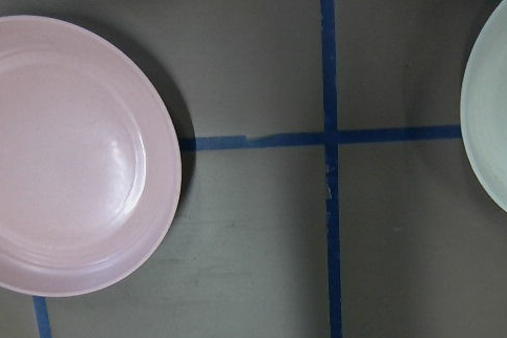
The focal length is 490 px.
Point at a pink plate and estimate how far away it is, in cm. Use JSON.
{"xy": [65, 159], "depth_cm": 32.9}
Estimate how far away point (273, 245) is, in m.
0.348
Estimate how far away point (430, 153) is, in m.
0.334
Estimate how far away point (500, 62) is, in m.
0.319
